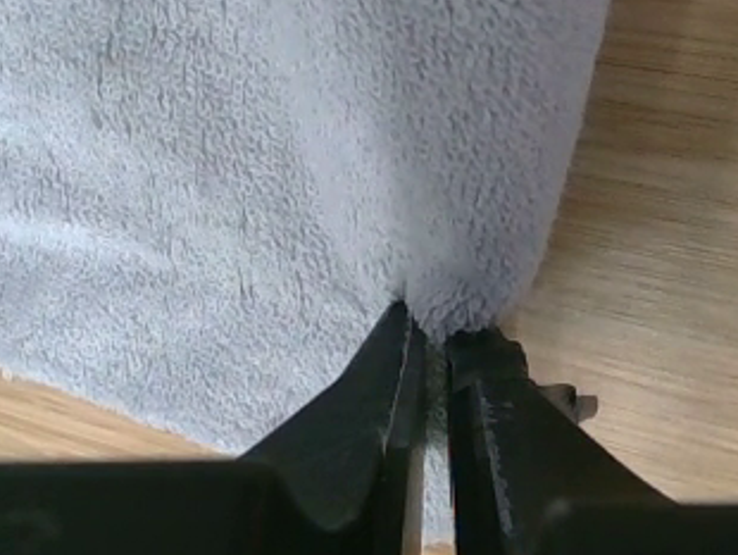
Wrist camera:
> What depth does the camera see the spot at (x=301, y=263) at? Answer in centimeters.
15.3
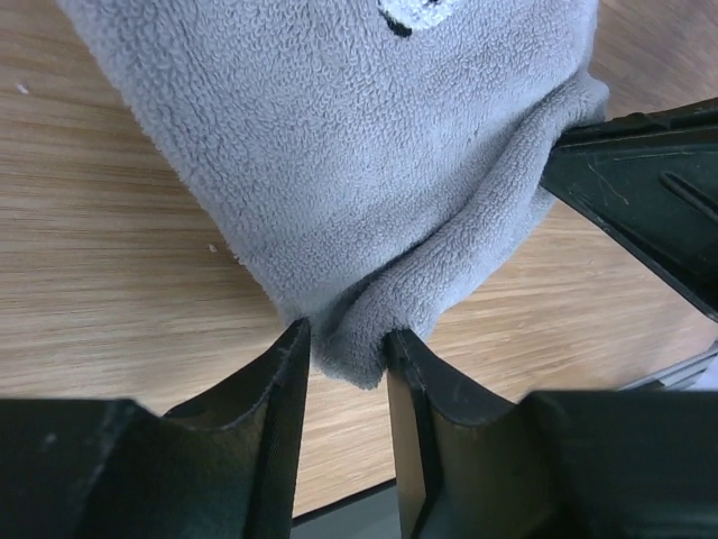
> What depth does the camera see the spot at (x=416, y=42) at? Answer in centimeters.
11.3
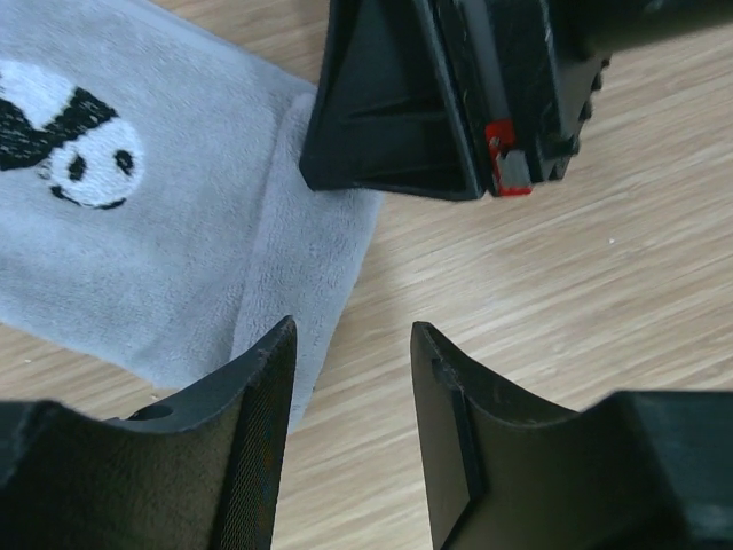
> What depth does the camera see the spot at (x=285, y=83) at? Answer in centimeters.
18.3
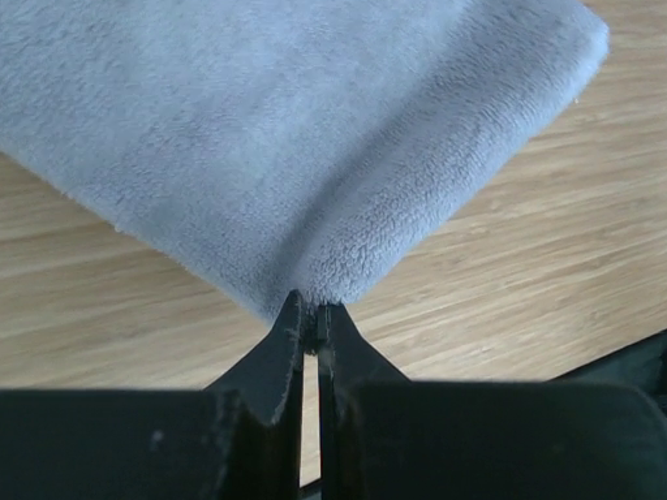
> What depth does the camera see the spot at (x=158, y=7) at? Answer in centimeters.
12.4
